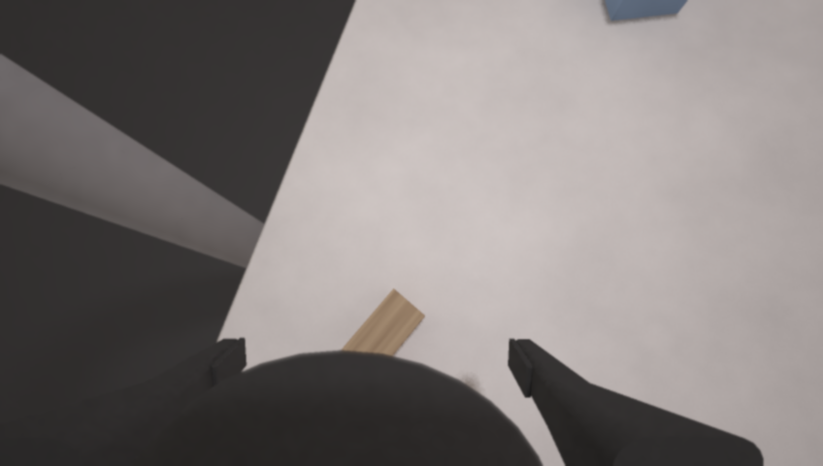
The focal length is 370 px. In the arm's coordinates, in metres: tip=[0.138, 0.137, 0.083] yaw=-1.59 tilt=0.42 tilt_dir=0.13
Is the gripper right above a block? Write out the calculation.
Block: pixel (386, 326)
Spot straight below the gripper: (392, 345)
Offset right in the picture ≈ -0.004 m
Offset up in the picture ≈ 0.010 m
Picture right, in the arm's axes = (cos(yaw), sin(yaw)) = (cos(-1.59), sin(-1.59)) = (-0.019, -1.000)
Picture up, in the arm's axes = (-sin(yaw), cos(yaw)) = (1.000, -0.019)
Move = offset right · picture right + offset up · picture up = -0.004 · (-0.019, -1.000) + 0.010 · (1.000, -0.019) = (0.010, 0.004) m
Goal = tip + move = (0.138, 0.137) + (0.010, 0.004) = (0.148, 0.141) m
Distance to move = √(0.010² + 0.004²) = 0.011 m
Lined up (within 0.02 m)? 0.011 < 0.02, so yes
